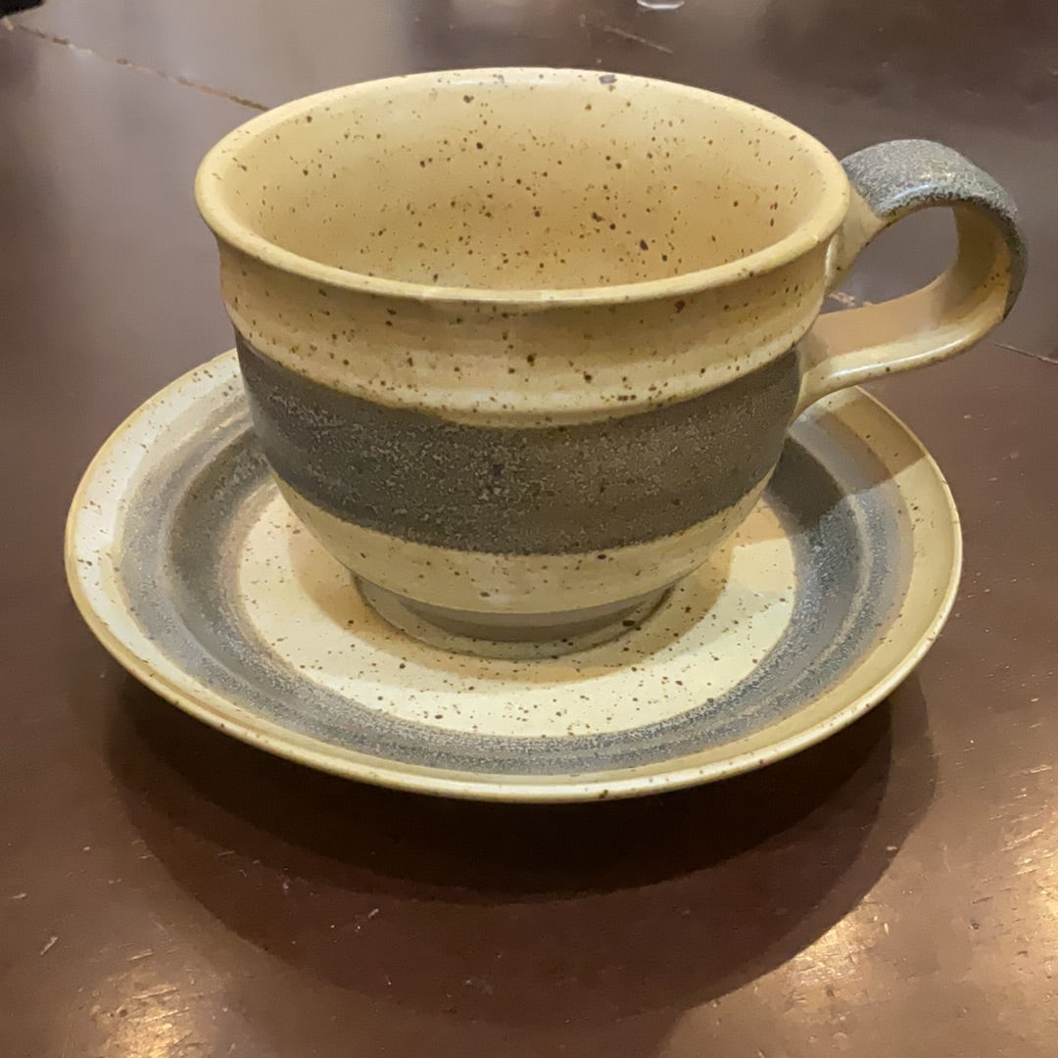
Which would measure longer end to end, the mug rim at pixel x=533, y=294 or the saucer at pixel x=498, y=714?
The saucer is bigger.
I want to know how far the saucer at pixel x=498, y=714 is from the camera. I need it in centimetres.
That's 28 cm.
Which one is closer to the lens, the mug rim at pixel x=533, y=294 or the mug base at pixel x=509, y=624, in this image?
The mug rim, by the look of it.
